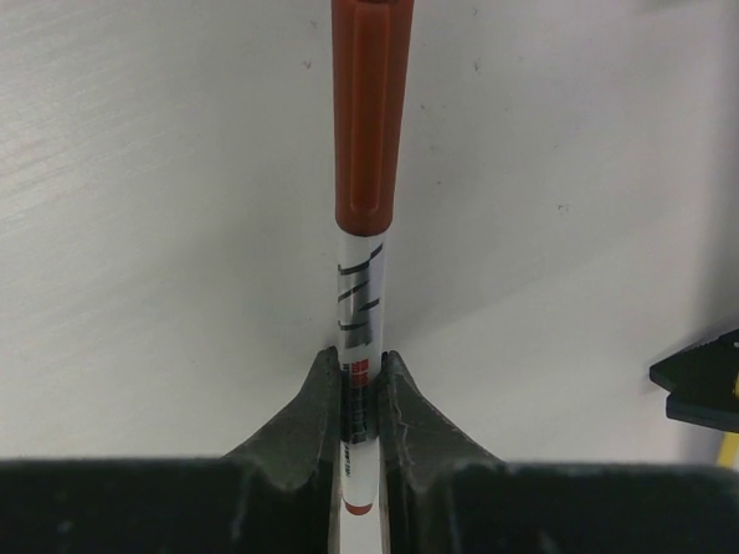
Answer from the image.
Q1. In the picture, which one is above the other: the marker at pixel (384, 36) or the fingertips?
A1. In the picture, the marker at pixel (384, 36) is above the fingertips.

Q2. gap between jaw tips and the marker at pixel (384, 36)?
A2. 0.090 meters, roughly.

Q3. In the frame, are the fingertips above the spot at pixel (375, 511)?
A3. Yes.

